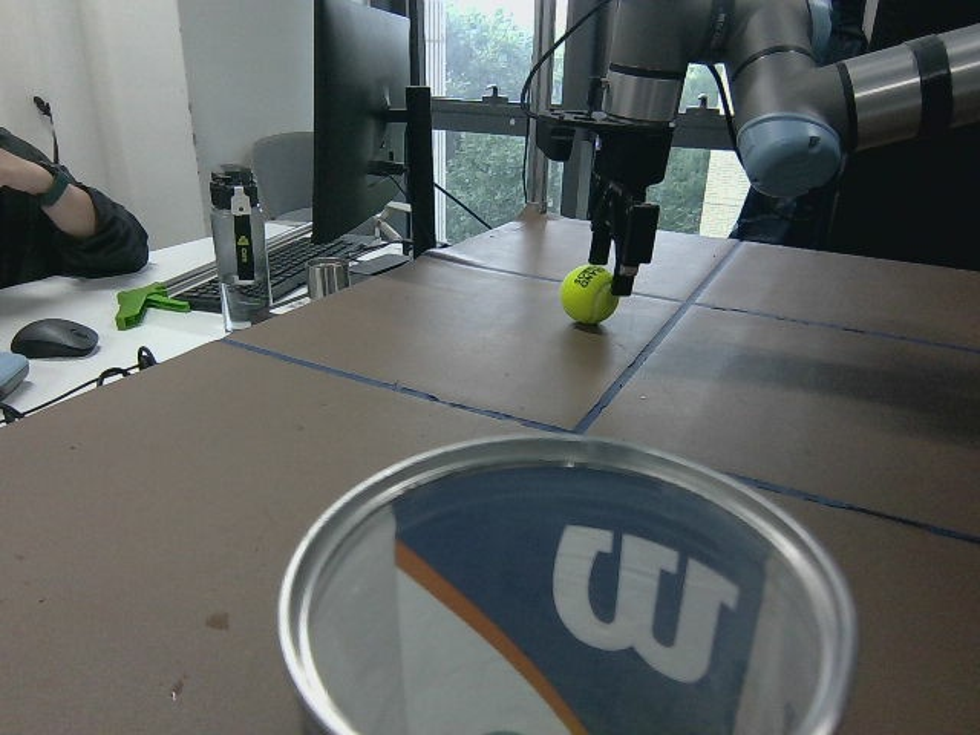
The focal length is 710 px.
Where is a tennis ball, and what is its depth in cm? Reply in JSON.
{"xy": [587, 299], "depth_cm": 78.3}
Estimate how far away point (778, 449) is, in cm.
56.4
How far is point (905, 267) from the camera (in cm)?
110.0
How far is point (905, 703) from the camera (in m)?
0.34
